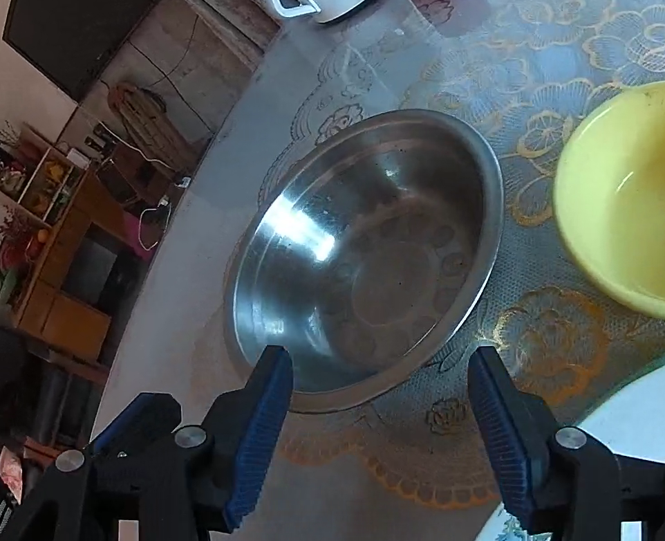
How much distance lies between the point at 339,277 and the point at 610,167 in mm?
180

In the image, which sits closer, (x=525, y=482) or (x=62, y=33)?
(x=525, y=482)

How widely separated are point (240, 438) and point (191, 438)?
11 millimetres

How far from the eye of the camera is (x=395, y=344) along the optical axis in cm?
23.0

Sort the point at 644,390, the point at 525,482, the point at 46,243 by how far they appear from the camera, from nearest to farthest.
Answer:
the point at 525,482
the point at 644,390
the point at 46,243

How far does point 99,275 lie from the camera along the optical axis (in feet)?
9.232

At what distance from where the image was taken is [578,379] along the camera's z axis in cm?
15.6

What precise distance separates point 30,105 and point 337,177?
2881 mm

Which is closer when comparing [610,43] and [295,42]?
[610,43]

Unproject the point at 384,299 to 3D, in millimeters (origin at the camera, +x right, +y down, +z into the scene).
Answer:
(31, 17, 250)

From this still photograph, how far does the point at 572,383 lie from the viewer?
0.517 ft

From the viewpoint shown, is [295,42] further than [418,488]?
Yes

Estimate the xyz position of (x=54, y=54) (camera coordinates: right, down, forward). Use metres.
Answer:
(-1.353, -0.968, 1.496)

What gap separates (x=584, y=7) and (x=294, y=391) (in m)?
0.346

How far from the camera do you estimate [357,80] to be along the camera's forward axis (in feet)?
1.334

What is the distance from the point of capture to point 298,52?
0.572m

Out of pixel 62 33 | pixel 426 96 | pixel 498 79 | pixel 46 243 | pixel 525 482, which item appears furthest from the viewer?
pixel 46 243

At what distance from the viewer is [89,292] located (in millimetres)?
2710

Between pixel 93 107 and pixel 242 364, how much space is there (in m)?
2.223

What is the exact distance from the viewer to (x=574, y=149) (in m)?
0.160

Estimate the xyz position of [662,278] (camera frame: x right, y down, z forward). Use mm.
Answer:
(142, 6, 144)

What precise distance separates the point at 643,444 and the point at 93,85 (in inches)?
88.20

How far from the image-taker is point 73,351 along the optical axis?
2343 mm
